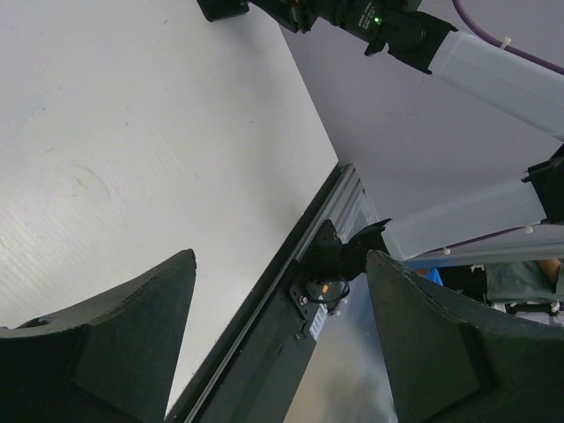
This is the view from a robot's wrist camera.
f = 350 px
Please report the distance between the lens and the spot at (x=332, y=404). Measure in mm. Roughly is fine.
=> 582
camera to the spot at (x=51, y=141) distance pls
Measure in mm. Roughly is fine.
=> 301
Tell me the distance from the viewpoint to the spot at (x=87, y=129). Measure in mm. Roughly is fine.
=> 328
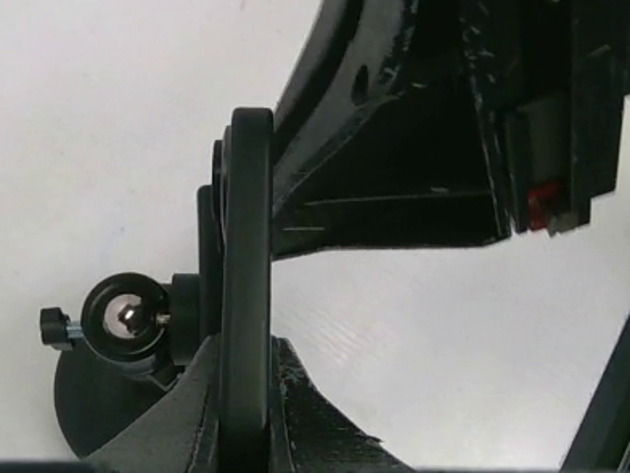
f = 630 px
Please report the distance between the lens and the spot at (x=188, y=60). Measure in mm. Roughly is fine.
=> 431
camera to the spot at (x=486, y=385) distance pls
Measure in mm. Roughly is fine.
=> 373
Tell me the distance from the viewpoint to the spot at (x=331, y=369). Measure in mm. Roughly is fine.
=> 362
